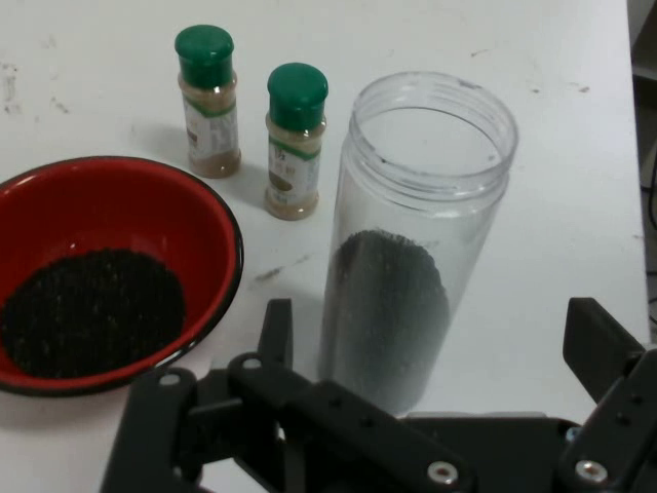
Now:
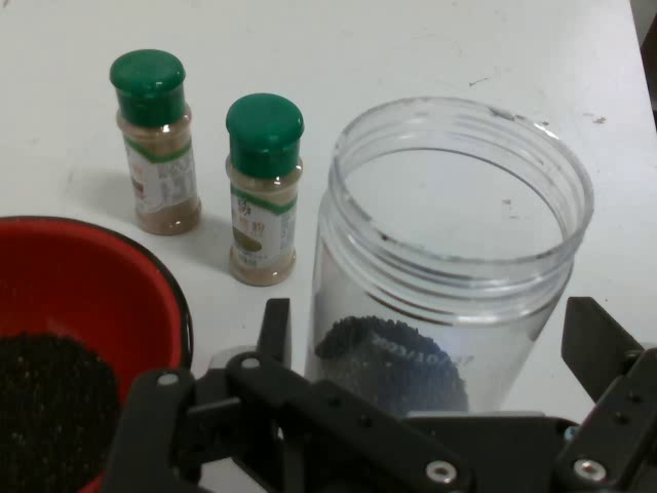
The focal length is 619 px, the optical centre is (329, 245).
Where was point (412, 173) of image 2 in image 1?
[405, 123]
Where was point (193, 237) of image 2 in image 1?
[234, 181]
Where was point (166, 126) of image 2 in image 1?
[217, 88]
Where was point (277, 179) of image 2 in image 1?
[306, 132]
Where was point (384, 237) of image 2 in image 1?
[383, 160]
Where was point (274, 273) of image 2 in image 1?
[301, 210]
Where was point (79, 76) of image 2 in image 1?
[134, 42]
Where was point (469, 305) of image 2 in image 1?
[436, 205]
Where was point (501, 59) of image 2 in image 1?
[502, 32]
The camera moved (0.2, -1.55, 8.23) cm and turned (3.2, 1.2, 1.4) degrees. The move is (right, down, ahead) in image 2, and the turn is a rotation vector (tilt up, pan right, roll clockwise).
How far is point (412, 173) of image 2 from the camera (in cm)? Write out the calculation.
In image 1: (405, 123)
Lens distortion: small
Without the rotation = (405, 123) rotated by (-3.2, -1.2, -1.4) degrees = (389, 157)
Parallax in x = 389 - 412 = -23 px
Pixels from centre = 389 - 329 = 60 px
Depth = (focal length * move right - pixels from centre * move ahead) / parallax = (619 * 0.2 - 60 * 8.23) / (-23) = (123.8 - 493.8) / (-23) = -370 / (-23) = 16.1 cm
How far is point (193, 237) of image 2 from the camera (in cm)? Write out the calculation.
In image 1: (234, 181)
Lens distortion: small
Without the rotation = (234, 181) rotated by (-3.2, -1.2, -1.4) degrees = (220, 218)
Parallax in x = 220 - 193 = 27 px
Pixels from centre = 220 - 329 = -109 px
Depth = (focal length * move right - pixels from centre * move ahead) / parallax = (619 * 0.2 - (-109) * 8.23) / 27 = (123.8 - (-897.07)) / 27 = 1020.87 / 27 = 37.8 cm
